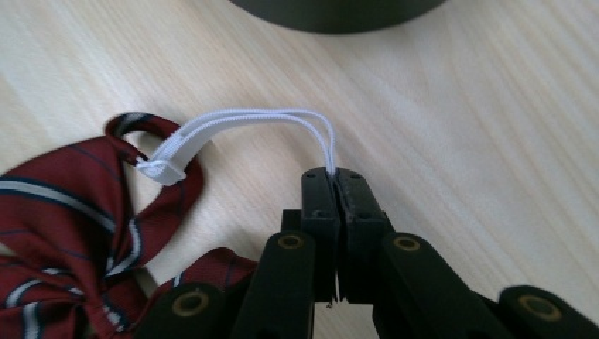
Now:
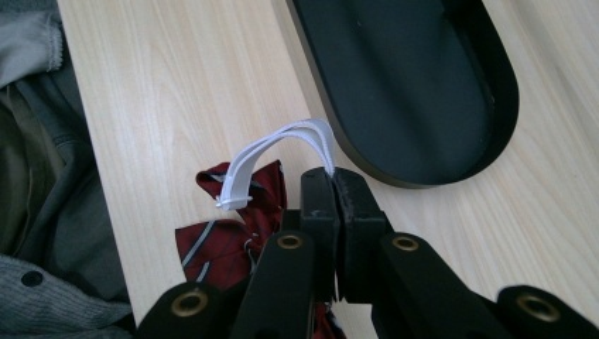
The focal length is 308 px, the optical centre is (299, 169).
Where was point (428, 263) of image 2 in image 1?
on the gripper
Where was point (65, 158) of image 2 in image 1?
out of view
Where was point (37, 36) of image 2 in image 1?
out of view
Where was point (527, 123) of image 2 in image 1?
out of view
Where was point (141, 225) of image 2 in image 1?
out of view
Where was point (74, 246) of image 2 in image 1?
out of view
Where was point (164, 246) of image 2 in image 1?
out of view
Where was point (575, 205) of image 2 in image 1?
out of view
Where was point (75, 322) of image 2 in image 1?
out of view
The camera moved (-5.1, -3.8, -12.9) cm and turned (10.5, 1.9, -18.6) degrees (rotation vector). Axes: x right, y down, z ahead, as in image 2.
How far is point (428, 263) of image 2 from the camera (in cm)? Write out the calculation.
Same point in image 1: it moves with the camera, so can't triangulate
Depth ≈ 6.2 cm
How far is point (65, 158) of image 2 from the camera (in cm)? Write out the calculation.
Same point in image 1: out of view, so can't triangulate
Depth ≈ 35.0 cm
